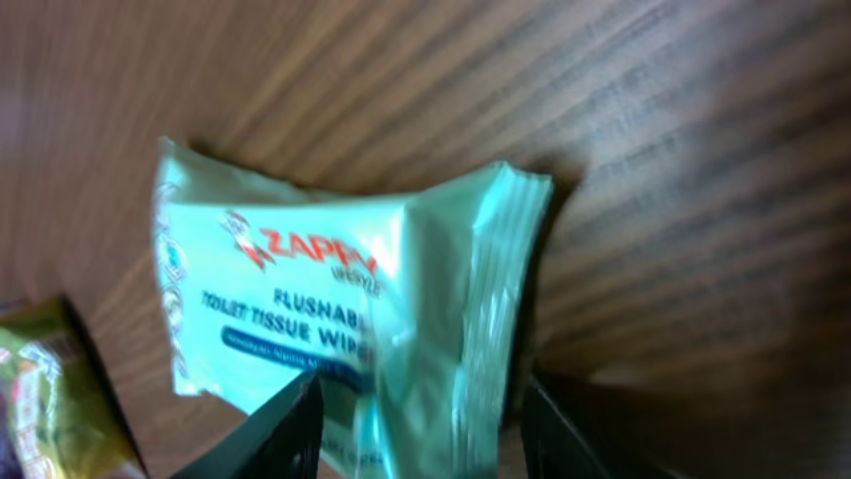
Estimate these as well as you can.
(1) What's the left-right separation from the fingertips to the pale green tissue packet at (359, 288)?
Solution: Probably 1.3 centimetres to the left.
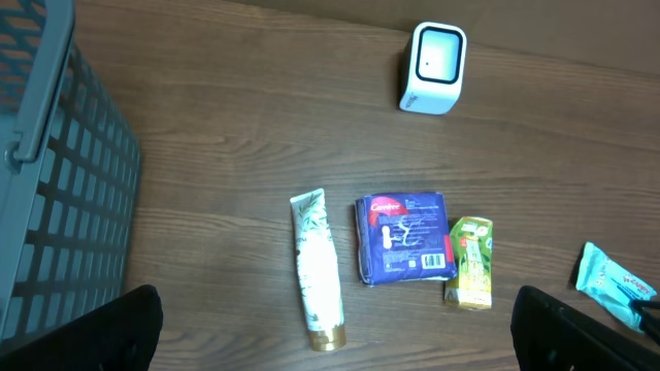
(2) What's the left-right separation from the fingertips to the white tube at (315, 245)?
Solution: Probably 2.3 centimetres to the left.
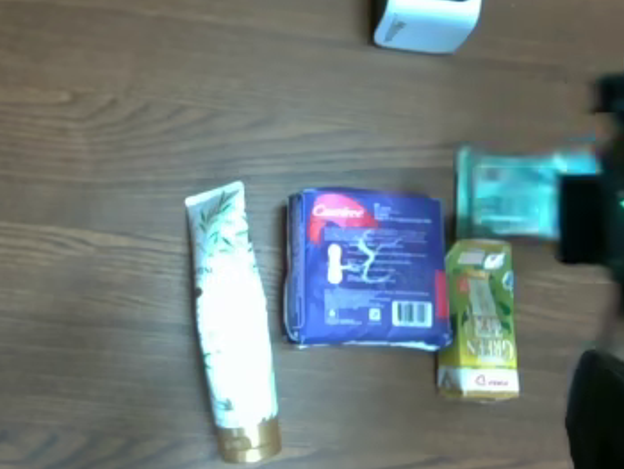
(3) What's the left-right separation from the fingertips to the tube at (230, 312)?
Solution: Probably 2.0 centimetres to the left.
